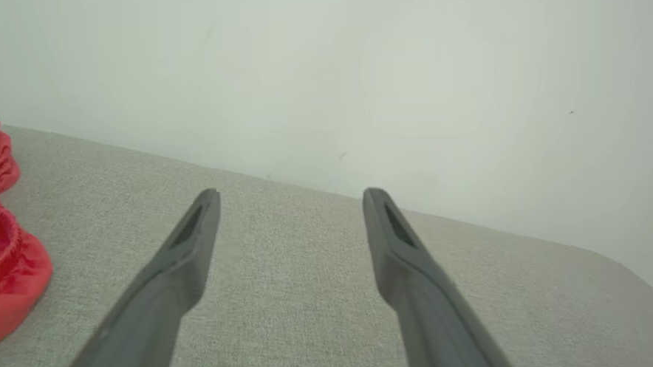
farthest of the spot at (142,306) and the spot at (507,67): the spot at (507,67)
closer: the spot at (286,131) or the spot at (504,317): the spot at (504,317)
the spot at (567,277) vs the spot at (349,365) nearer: the spot at (349,365)
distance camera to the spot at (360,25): 21.9 in
